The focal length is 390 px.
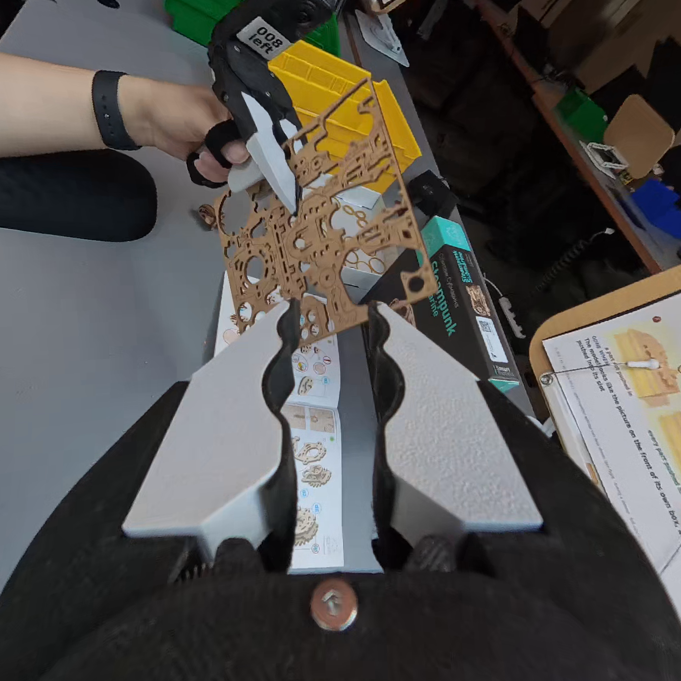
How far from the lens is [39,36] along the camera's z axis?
1.619 ft

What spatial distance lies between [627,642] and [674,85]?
2.245 m

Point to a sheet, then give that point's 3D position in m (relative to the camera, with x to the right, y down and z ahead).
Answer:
(329, 266), at (-0.008, -0.055, 0.286)

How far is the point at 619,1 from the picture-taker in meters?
4.859

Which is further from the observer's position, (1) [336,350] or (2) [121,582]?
(1) [336,350]

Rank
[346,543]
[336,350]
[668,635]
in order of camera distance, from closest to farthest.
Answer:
[668,635], [346,543], [336,350]

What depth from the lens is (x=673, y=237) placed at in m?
1.785

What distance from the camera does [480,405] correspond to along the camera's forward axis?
0.087 m

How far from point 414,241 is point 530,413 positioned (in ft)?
1.518

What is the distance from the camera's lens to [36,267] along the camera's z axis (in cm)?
35.4

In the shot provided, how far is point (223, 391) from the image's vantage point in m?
0.092

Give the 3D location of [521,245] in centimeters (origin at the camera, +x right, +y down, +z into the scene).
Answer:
(114.1, -59.5, 241.7)

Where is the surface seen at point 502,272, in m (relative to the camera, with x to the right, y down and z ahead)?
(0.994, -0.415, 2.358)

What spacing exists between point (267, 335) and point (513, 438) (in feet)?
0.223

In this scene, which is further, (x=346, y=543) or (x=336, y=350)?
(x=336, y=350)

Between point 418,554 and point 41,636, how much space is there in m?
0.052

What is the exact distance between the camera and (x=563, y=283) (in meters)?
2.701

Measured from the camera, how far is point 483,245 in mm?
2434
